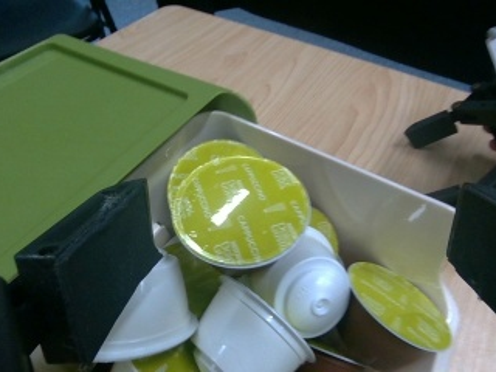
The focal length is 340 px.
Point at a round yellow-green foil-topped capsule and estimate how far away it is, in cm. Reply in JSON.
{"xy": [241, 216], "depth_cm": 12.4}
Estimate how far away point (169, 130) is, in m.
0.145
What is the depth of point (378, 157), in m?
0.307
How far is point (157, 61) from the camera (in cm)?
41.4
